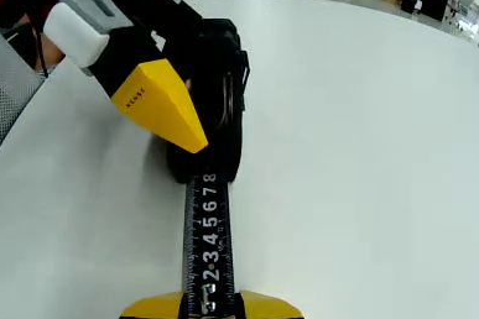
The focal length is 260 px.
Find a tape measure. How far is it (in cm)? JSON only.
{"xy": [207, 225], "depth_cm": 13.2}
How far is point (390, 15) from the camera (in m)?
0.381
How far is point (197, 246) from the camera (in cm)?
12.5
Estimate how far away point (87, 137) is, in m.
0.208
